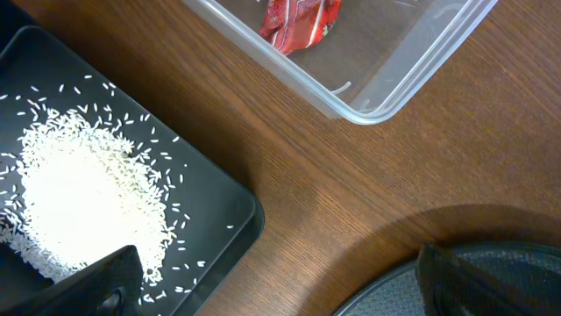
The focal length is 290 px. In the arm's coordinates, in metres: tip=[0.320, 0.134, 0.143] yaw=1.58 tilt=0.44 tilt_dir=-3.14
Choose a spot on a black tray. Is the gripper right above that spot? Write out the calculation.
Black tray: at (39, 64)
Spot straight below the gripper: (279, 194)
Error right in the picture ≈ -0.202 m
Error up in the picture ≈ 0.108 m
Picture right, in the arm's axes = (cos(yaw), sin(yaw)) = (cos(1.58), sin(1.58)) = (-0.009, 1.000)
Picture up, in the arm's axes = (-sin(yaw), cos(yaw)) = (-1.000, -0.009)
Move = error right × picture right + error up × picture up = -0.202 × (-0.009, 1.000) + 0.108 × (-1.000, -0.009) = (-0.106, -0.203) m
Target = tip + move = (0.320, 0.134) + (-0.106, -0.203) = (0.214, -0.069) m
Distance to move = √((-0.106)² + (-0.203)²) = 0.229 m
Lined up (within 0.02 m)? 0.229 ≥ 0.02, so no
